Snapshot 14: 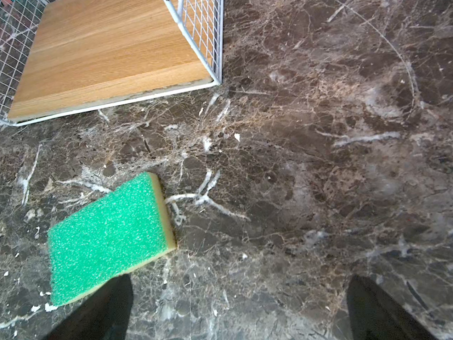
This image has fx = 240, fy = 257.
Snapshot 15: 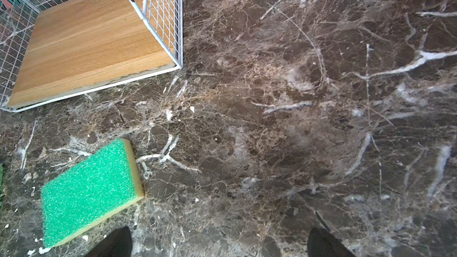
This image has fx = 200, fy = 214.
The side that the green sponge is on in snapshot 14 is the left.
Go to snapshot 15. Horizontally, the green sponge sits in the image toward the left.
